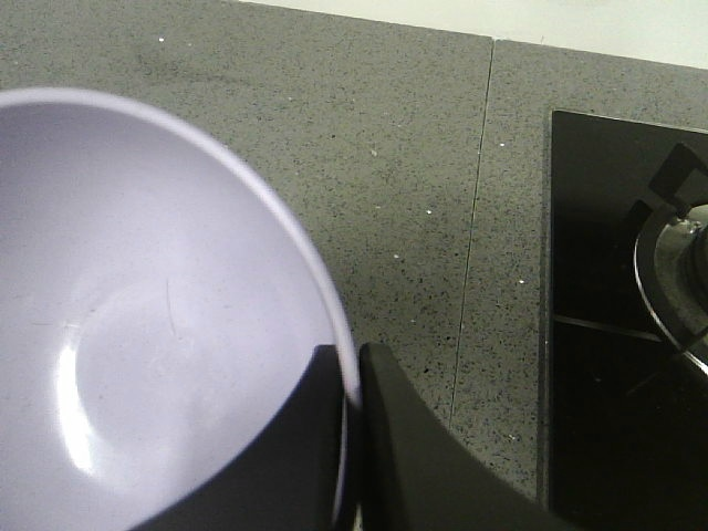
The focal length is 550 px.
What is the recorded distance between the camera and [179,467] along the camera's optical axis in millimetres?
153

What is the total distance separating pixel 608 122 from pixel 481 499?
1.638ft

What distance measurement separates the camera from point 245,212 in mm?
139

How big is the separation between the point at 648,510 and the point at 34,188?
0.34 meters

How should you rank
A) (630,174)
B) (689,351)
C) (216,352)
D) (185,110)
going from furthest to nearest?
(185,110), (630,174), (689,351), (216,352)

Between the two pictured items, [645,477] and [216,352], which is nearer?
[216,352]

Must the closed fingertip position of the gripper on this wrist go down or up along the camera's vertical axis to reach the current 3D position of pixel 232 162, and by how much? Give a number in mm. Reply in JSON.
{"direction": "up", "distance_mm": 50}

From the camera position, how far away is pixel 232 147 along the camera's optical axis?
1.553 ft

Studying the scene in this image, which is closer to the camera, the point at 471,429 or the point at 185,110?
the point at 471,429

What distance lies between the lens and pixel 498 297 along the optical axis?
38.9cm

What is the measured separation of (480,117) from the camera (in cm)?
50.0

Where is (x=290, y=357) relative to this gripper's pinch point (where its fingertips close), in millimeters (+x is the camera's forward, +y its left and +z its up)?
(23, 16, 1)

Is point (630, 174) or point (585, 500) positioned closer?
point (585, 500)

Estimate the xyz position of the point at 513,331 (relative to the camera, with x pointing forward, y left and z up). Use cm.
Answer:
(37.4, -11.0, -5.7)

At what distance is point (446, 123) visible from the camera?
19.51 inches

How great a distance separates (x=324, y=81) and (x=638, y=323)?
0.34 meters

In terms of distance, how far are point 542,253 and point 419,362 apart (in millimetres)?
132

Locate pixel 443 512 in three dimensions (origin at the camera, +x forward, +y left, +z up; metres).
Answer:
(0.061, -0.010, -0.029)

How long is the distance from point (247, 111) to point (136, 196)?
0.38m

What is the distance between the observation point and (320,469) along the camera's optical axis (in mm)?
72

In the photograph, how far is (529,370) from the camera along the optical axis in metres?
0.36

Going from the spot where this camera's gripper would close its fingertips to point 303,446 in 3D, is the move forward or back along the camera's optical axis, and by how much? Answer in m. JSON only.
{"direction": "back", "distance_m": 0.043}

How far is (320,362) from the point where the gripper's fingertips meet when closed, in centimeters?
1.8

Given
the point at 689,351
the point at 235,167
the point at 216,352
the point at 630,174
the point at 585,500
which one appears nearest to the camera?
the point at 235,167

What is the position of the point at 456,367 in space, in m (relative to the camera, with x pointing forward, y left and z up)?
(0.357, -0.067, -0.078)

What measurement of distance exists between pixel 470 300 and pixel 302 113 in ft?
0.77

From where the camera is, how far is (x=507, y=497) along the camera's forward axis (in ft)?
0.22
